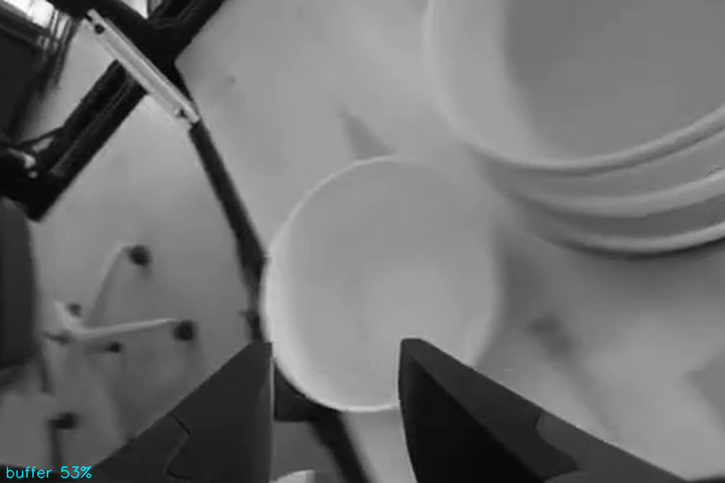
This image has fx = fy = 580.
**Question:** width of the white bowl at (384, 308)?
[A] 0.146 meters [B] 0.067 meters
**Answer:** A

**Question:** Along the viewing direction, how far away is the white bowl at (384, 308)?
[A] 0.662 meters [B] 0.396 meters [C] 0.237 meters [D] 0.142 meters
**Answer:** B

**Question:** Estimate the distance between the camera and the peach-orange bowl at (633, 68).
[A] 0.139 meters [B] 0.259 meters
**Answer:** B

